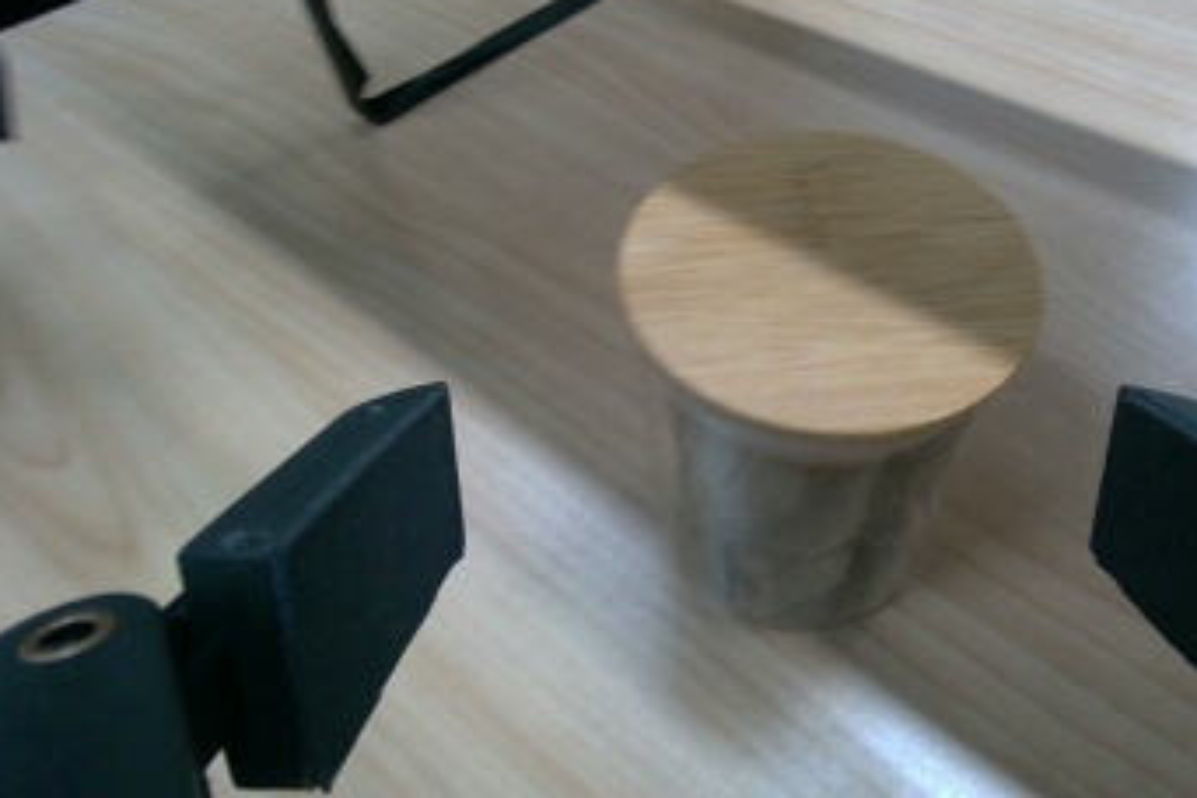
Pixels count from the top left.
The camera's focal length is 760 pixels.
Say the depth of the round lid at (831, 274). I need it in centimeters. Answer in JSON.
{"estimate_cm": 12.1}
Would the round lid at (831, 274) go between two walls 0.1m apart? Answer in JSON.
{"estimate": true}
